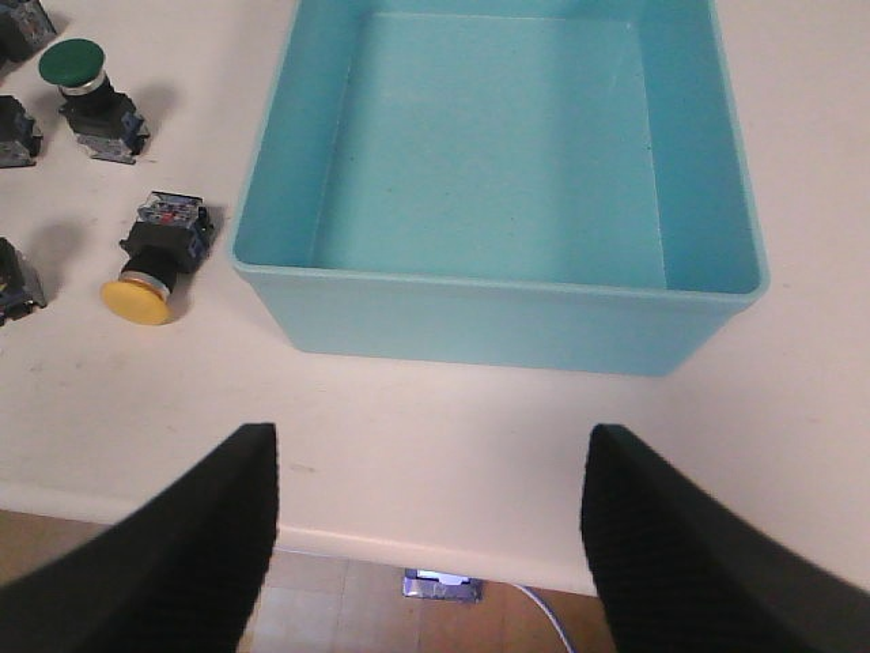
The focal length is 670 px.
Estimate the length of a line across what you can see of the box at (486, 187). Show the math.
Physical size ≈ 23.3 cm
Endpoints: (248, 187), (748, 187)
Apparent size = 748 - 248 = 500 px
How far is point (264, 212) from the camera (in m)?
0.337
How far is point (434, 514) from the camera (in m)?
0.345
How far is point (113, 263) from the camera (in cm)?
41.8
